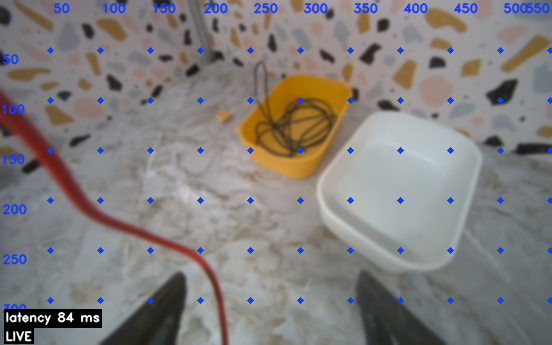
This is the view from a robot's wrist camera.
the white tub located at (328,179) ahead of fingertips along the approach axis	7.7 in.
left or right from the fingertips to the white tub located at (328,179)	Right.
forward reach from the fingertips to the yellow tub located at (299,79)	17.3 in.
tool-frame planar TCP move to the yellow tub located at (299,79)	Right 2.8 in, up 2.4 in.
